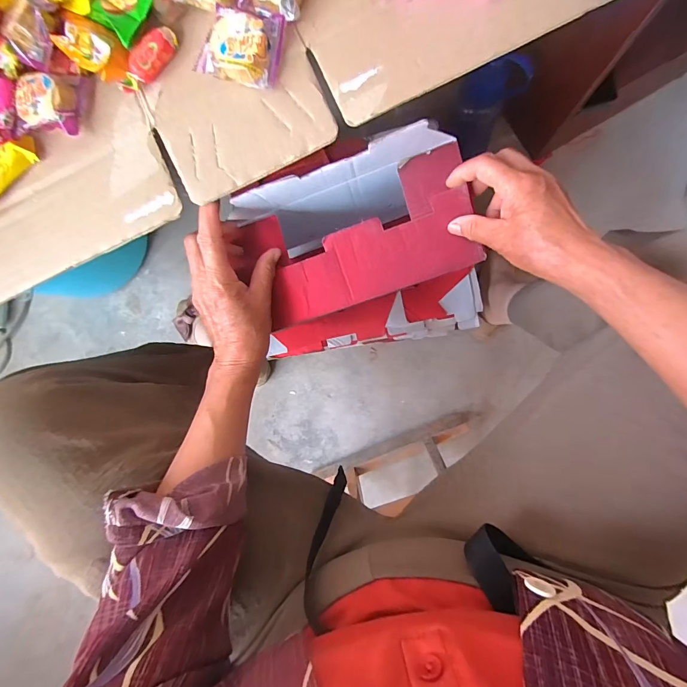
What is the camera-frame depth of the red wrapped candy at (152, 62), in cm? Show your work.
Opposite edges: (172, 30), (122, 89)
Physical size across the view: about 6.2 cm
Apparent size = sqrt((172 - 122)^2 + (89 - 30)^2) = 77 px
Focal length: about 370 px
Depth = focal length * physical size / apparent size = 370 * 6.2 / 77 = 29.8 cm
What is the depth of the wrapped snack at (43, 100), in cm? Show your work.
Opposite edges: (14, 104), (80, 104)
Physical size across the view: about 5.4 cm
Apparent size = 80 - 14 = 66 px
Depth = focal length * physical size / apparent size = 370 * 5.4 / 66 = 30.3 cm
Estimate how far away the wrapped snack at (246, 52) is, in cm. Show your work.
Opposite edges: (205, 40), (281, 57)
Physical size across the view: about 6.1 cm
Apparent size = sqrt((281 - 205)^2 + (57 - 40)^2) = 78 px
Depth = focal length * physical size / apparent size = 370 * 6.1 / 78 = 28.9 cm
